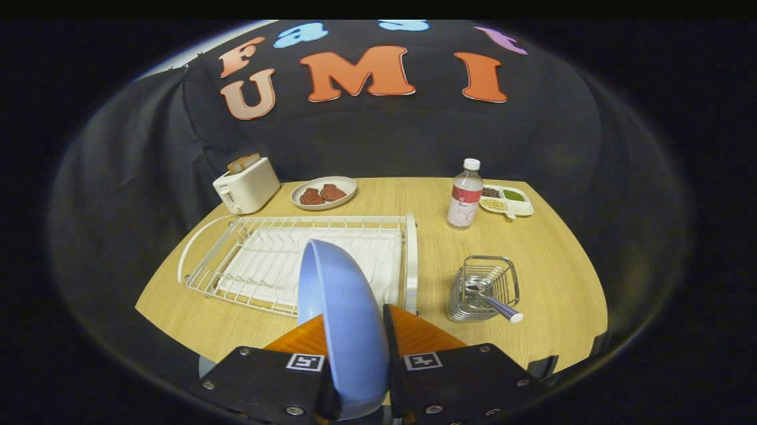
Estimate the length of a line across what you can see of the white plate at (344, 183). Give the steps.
Physical size ≈ 19.9 cm
Opposite edges: (292, 201), (356, 185)
Size in pixels = √((356 - 292)² + (201 - 185)²) = 66 px
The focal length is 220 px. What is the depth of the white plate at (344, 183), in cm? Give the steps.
Depth = focal length · physical size / size in pixels = 220 · 19.9 / 66 = 66.3 cm
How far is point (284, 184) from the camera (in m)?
0.74
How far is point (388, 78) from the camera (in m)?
0.47
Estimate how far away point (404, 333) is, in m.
0.10
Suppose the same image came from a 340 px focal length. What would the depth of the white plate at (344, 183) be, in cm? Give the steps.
Depth = focal length · physical size / size in pixels = 340 · 19.9 / 66 = 102.5 cm
